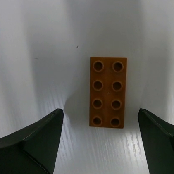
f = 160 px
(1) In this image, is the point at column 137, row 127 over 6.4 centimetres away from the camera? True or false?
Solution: true
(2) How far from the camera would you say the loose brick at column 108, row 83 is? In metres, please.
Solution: 0.138 metres
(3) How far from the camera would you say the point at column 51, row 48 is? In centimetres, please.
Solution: 15.1 centimetres
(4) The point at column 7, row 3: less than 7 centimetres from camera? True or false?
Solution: false
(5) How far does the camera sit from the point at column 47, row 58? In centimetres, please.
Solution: 15.3 centimetres
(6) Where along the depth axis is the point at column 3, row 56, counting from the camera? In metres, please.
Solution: 0.160 metres
